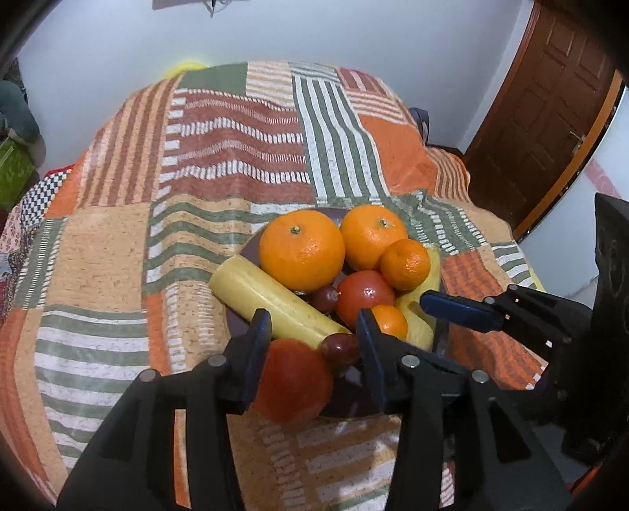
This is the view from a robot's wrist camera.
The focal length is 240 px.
Question: Estimate how far from the lens the spot at column 475, row 272 is.
Answer: 23.8 cm.

Question: Range to the spot at column 378, row 372?
Answer: 7.6 cm.

Question: Distance between the spot at column 319, row 320 and the spot at column 426, row 386 please
Answer: 9.5 cm.

Question: Find the depth of the spot at column 208, row 184.
Answer: 23.2 cm.

Question: What is the depth value of the spot at column 278, row 175?
Answer: 27.7 cm.

Question: How far back from the lens is the spot at column 383, row 198?
Answer: 30.2 cm.

